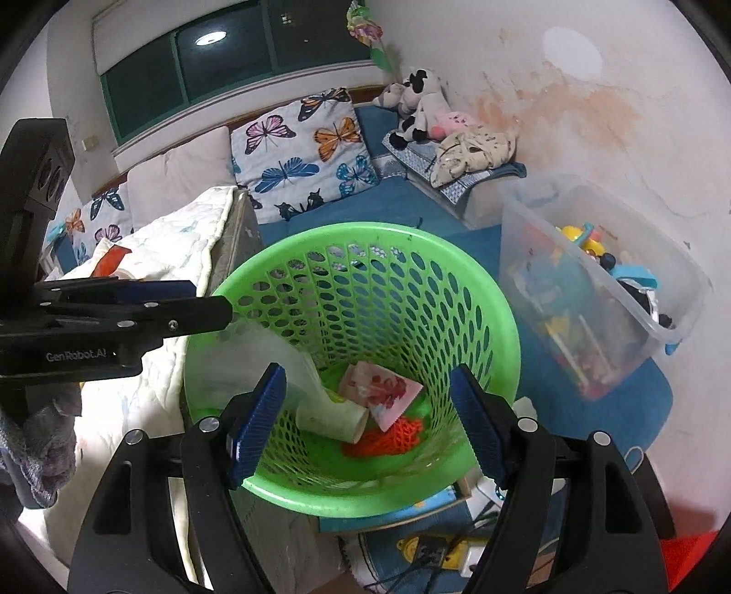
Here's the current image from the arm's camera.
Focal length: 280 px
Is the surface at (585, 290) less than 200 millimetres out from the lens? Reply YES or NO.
NO

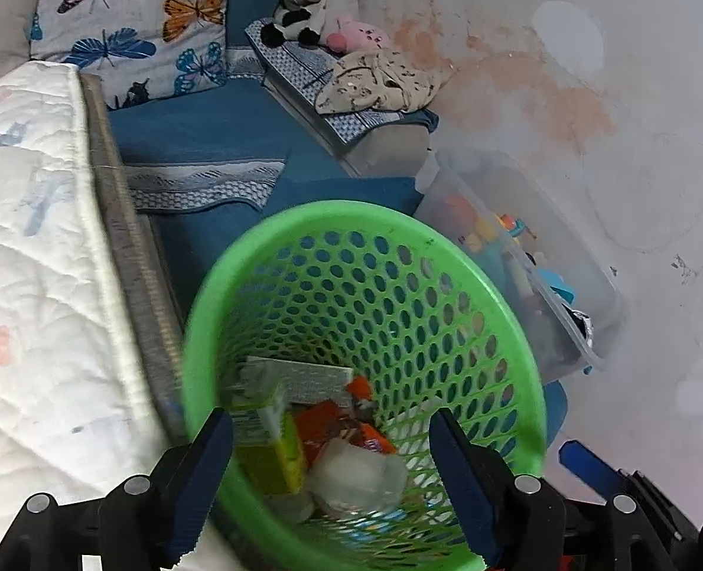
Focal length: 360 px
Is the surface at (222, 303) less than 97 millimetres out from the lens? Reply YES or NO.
NO

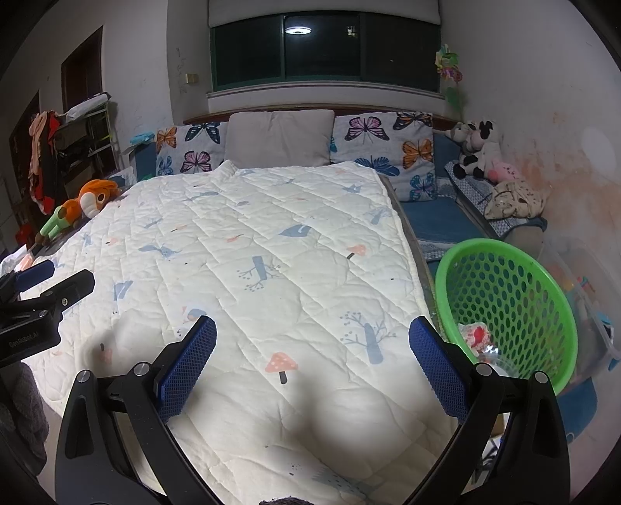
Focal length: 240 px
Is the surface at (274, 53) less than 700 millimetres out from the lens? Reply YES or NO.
NO

